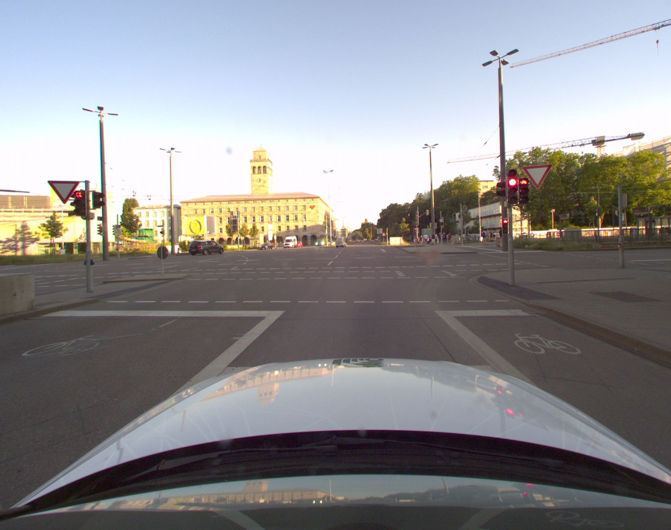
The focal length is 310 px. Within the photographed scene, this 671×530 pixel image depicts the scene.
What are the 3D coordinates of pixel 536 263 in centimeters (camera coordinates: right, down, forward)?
(1032, -9, 1550)

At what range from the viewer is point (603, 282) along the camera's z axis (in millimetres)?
9297

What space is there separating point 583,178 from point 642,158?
1024 cm

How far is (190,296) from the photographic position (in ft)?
29.7

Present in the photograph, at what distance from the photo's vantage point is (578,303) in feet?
21.7

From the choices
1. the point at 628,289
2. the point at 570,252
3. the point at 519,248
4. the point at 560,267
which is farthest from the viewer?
the point at 519,248

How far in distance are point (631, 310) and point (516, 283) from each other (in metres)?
3.99

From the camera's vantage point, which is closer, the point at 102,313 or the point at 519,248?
the point at 102,313

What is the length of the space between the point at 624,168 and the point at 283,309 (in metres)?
80.5

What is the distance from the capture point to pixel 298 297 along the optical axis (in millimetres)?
8521

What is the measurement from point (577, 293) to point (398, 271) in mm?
7027

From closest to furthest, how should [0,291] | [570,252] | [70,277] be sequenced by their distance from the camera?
[0,291] → [70,277] → [570,252]

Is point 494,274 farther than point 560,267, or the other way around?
point 560,267

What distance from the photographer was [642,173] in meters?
58.4

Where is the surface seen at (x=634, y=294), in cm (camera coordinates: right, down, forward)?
(745, 74, 745)

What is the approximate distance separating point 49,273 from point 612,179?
282 ft

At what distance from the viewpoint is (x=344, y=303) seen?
7659 millimetres

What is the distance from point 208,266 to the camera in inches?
789

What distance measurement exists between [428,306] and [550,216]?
82.4 m

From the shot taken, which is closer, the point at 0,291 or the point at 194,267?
the point at 0,291

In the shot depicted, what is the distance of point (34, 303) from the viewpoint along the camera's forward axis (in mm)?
7197

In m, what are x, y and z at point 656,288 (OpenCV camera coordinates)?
(8.53, 0.62, 7.91)

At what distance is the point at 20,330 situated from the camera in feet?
19.4
